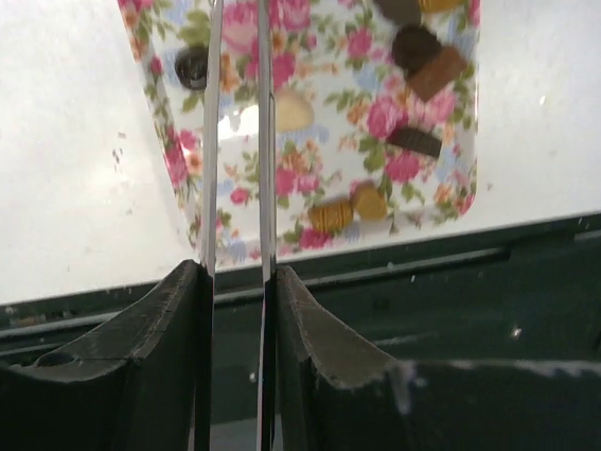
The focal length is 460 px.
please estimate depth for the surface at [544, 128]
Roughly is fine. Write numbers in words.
Thirty-five centimetres.
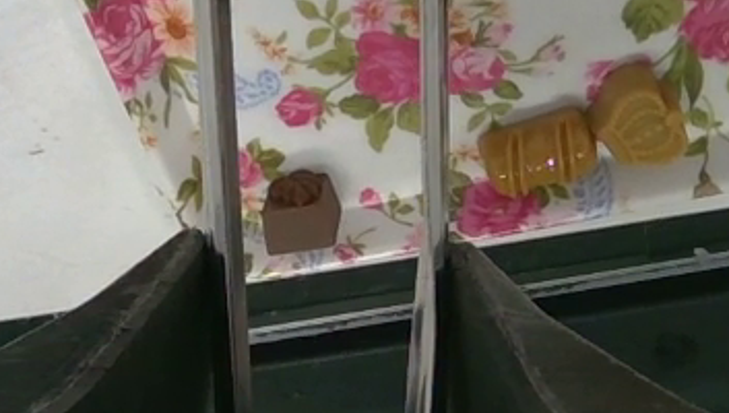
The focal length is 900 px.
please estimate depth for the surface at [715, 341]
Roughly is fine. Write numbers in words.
Thirty-one centimetres.
